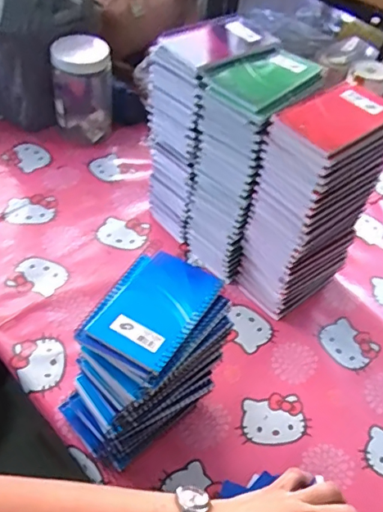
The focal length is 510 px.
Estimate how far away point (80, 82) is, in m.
0.87
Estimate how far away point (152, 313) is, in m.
0.50
